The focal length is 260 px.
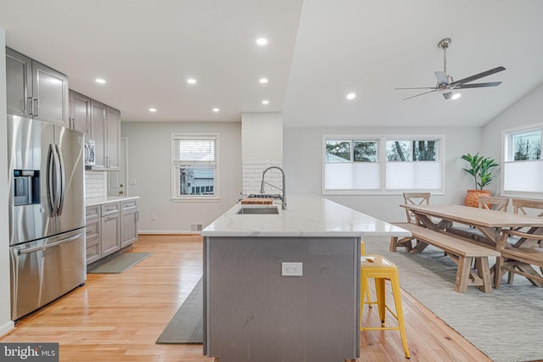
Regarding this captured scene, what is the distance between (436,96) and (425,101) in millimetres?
195

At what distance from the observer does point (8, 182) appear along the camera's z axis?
206cm

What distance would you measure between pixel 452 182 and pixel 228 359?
6138 millimetres

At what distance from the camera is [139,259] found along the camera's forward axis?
12.3ft

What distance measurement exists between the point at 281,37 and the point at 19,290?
3.00 metres

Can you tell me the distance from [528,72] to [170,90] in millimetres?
5771

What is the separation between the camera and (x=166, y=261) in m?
3.67

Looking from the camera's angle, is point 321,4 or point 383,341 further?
point 321,4

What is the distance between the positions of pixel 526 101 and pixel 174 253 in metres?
6.94

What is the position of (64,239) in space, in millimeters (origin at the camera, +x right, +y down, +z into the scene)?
(-2049, 581, 2580)

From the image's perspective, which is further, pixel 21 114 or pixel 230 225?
pixel 21 114

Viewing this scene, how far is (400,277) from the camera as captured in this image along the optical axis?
3.03 m

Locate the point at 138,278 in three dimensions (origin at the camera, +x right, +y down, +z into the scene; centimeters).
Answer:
(-158, 116, 309)

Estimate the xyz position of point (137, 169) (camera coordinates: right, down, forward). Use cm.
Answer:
(-275, -24, 532)

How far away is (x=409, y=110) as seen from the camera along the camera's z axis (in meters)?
5.24

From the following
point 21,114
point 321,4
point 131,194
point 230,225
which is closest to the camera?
point 230,225

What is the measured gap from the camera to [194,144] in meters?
5.40

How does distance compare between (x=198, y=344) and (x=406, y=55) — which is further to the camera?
(x=406, y=55)

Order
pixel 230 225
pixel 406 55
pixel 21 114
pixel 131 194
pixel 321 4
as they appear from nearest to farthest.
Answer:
pixel 230 225, pixel 21 114, pixel 321 4, pixel 406 55, pixel 131 194

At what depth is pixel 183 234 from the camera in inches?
210

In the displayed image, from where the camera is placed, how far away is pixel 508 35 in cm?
367

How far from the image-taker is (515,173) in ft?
17.2

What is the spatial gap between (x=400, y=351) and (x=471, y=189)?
5.42 metres
